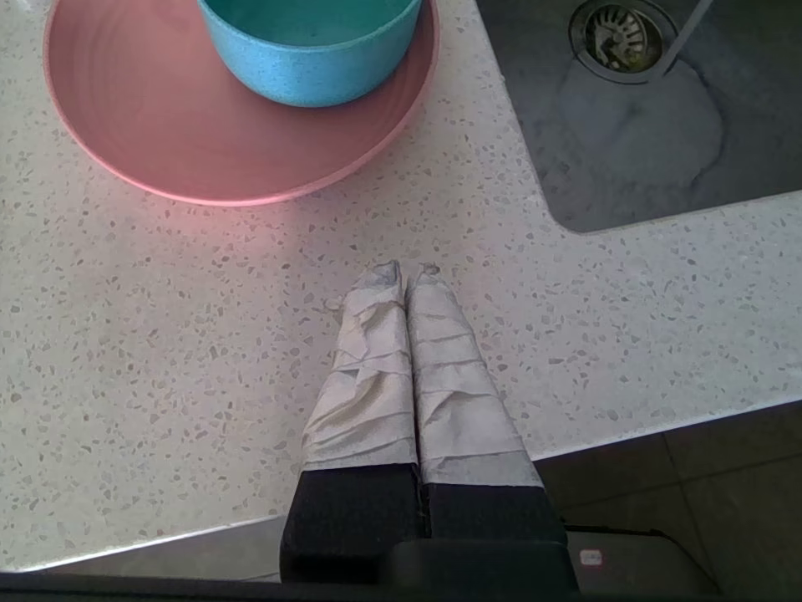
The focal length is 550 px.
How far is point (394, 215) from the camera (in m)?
0.288
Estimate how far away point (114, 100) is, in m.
0.288
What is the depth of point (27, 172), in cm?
29.2
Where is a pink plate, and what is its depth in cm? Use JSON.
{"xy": [159, 108], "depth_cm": 29.2}
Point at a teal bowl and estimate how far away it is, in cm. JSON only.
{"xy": [312, 58], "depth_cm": 25.4}
